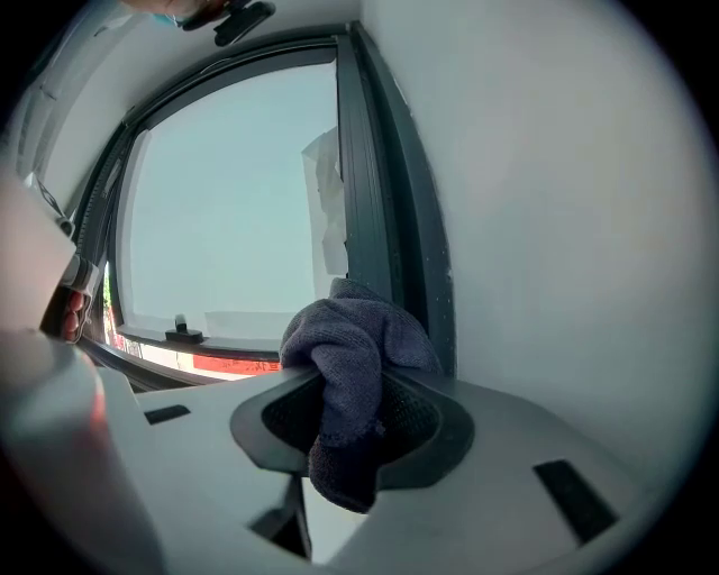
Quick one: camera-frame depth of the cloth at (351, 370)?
8.1 cm.
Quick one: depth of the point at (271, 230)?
29.7 cm.
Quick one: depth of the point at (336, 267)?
24.6 cm.
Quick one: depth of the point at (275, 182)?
29.1 cm.
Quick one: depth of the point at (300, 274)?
30.9 cm.
